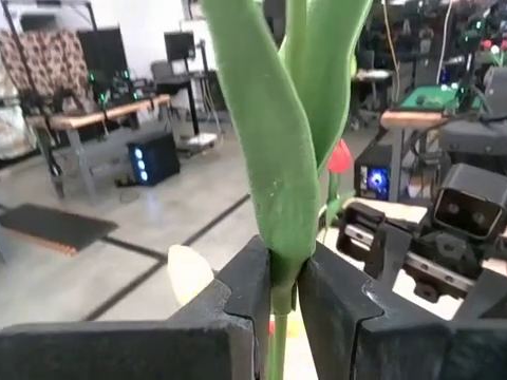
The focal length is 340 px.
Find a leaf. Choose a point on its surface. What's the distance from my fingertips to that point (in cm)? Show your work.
Where the fingertips would meet: pixel (283, 253), depth ≈ 11.0 cm
Leaf: pixel (259, 90), depth ≈ 7.6 cm
Forward = object depth − fingertip depth = 7.6 − 11.0 = -3.4 cm
Right of the fingertips ≈ -0.8 cm
Down from the fingertips ≈ -4.2 cm
Total distance = √(forward² + right² + down²) = √((-3.4)² + (-0.8)² + (-4.2)²) = 5.5 cm
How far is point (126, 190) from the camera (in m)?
3.639
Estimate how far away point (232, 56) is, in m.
0.073
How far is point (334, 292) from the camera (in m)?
0.070
